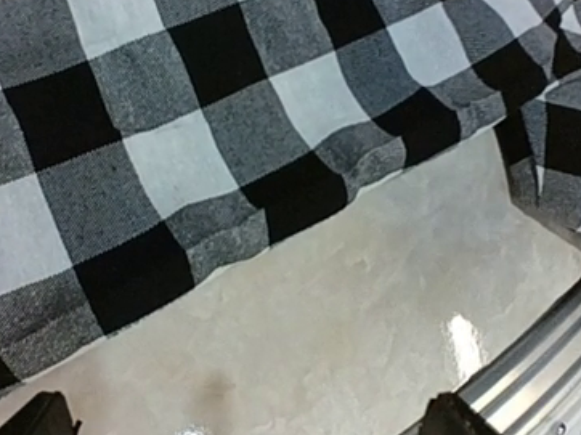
How much should the claw move across and up or down to aim at the cloth at column 97, row 28 (cm)? Answer in JSON. Positive means right and up. -> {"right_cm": -6.4, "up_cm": 3.8}
Compute the depth of the cloth at column 97, row 28 in camera coordinates. Measure in cm. Answer in JSON. -> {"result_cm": 22.4}
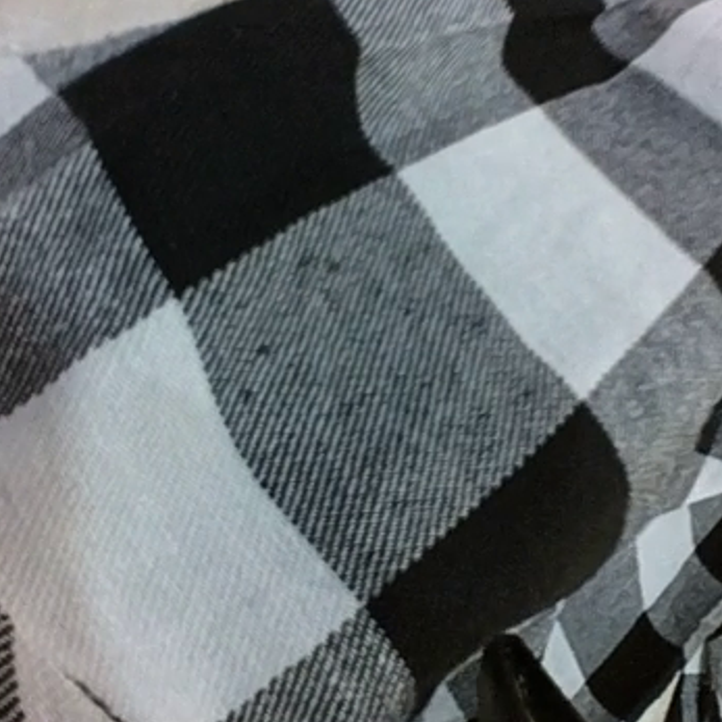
How much should the claw move across and up or down to aim at the cloth at column 213, row 367 (cm)? Answer in JSON. Positive means right and up. -> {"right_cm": -1.6, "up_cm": 4.9}
Compute the depth of the cloth at column 213, row 367 in camera coordinates. Measure in cm. Answer in JSON. -> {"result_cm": 7.4}
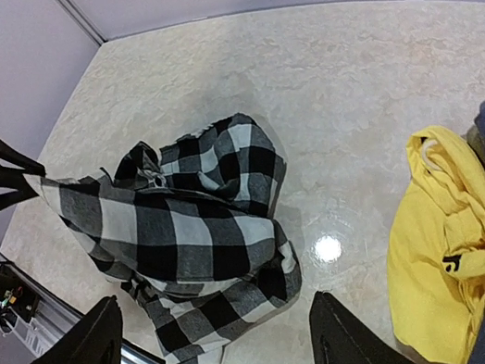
Compute the depth of the yellow cloth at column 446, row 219 in camera coordinates. Measure in cm. Answer in JSON. -> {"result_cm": 20.9}
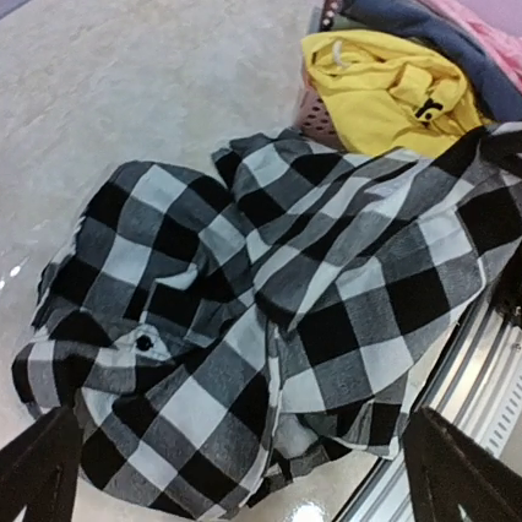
Compute the depth of the yellow cloth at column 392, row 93 in camera coordinates. Measure in cm. Answer in JSON. -> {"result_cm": 36.7}
